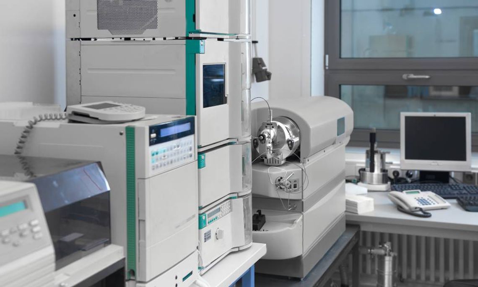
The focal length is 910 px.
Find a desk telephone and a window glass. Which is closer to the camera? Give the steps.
Desk telephone: pixel (417, 202), depth ~ 393.5 cm
Window glass: pixel (214, 85), depth ~ 272.6 cm
Comparison: 272.6 < 393.5
Closer: window glass
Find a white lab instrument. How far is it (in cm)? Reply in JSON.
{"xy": [168, 81], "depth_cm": 266.7}
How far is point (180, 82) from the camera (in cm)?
265.1
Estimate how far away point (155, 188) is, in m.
2.359
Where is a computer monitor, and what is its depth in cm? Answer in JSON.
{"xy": [435, 141], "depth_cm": 438.3}
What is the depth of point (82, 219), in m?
2.233
